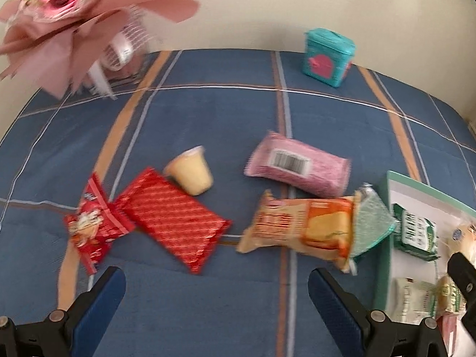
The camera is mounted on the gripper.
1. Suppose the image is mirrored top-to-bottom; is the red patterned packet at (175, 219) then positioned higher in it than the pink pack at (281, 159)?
yes
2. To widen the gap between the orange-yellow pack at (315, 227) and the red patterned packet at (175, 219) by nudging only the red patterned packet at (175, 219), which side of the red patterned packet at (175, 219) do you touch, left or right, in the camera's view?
right
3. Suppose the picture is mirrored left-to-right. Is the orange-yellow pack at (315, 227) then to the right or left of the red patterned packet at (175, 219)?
left
